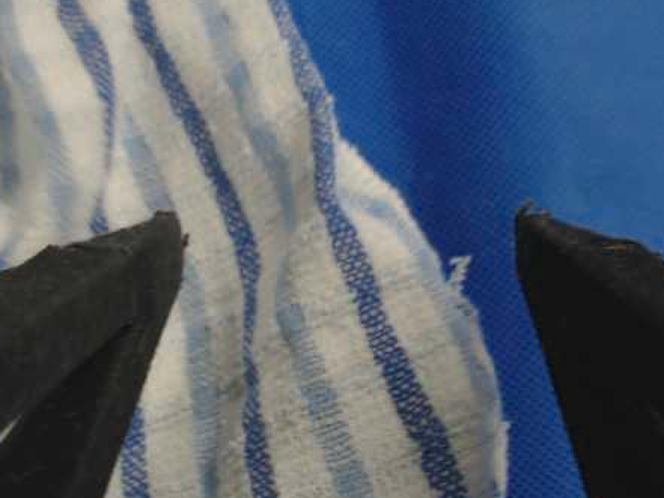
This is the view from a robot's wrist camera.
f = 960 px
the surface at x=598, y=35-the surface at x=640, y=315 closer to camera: The surface at x=640, y=315
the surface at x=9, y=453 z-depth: 13.2 centimeters
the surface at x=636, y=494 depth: 12.4 centimeters
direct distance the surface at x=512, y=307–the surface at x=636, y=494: 6.4 centimeters
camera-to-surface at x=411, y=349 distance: 17.4 centimeters
